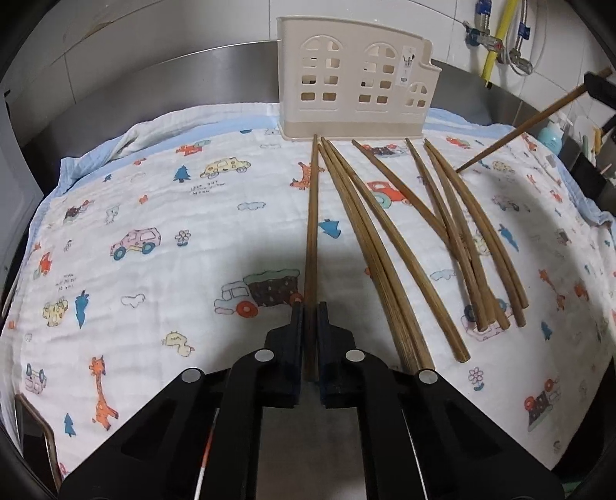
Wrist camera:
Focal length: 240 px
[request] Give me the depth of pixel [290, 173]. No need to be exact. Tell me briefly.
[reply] Pixel [290, 173] sits about 21 cm away.
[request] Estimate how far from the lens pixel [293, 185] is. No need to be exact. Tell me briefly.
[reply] Estimated at 19 cm.
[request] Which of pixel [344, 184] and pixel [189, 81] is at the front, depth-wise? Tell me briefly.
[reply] Should be pixel [344, 184].
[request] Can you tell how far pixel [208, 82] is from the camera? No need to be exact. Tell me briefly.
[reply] I'd estimate 24 cm.
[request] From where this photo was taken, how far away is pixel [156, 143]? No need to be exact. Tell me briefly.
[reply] Looks like 25 cm.
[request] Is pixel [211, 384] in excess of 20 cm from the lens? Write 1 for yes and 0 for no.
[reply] 0
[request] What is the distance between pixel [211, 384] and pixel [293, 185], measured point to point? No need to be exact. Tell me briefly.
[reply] 16 cm
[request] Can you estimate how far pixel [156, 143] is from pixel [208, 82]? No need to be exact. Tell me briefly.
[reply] Roughly 11 cm in a straight line.
